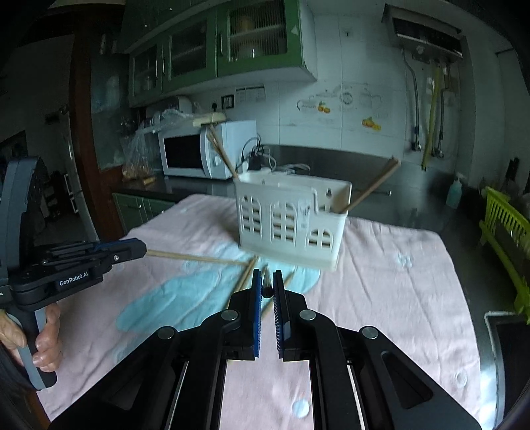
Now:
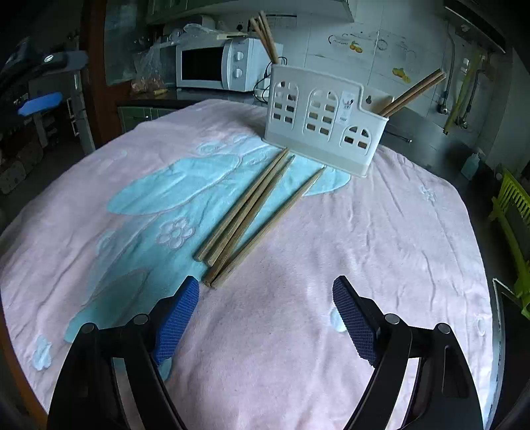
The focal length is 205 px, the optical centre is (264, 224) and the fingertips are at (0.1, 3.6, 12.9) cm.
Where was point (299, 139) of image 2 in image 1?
[270, 247]
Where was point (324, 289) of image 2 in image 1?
[287, 388]
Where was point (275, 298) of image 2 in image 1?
[249, 397]
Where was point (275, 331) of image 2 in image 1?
[249, 420]
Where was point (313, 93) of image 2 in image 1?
[273, 205]
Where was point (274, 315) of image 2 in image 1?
[248, 408]
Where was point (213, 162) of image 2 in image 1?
[197, 281]
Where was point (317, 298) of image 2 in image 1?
[281, 395]
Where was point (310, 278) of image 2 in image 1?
[275, 380]
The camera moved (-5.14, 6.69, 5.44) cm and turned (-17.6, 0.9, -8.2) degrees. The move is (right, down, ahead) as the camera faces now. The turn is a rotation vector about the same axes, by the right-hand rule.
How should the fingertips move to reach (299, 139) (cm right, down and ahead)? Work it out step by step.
Match in image 1: (270, 247)
Lens distortion: too large to triangulate
Estimated depth ~ 30.9 cm
Right of the camera ~ 5.8 cm
Down from the camera ~ -13.9 cm
Offset = (right, down, depth) - fingertips = (5.8, -13.9, 30.9) - (0.1, 3.6, 12.9) = (5.7, -17.5, 18.0) cm
Would the fingertips close on that exact spot? no
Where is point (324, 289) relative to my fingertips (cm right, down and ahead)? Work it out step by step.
Match in image 1: (287, 388)
Lens distortion: too large to triangulate
Estimated depth ~ 16.4 cm
Right of the camera ~ 5.1 cm
Down from the camera ~ 5.6 cm
Offset = (right, down, depth) - fingertips = (5.1, 5.6, 16.4) - (0.1, 3.6, 12.9) = (5.0, 2.0, 3.5) cm
Would the fingertips close on that exact spot? no
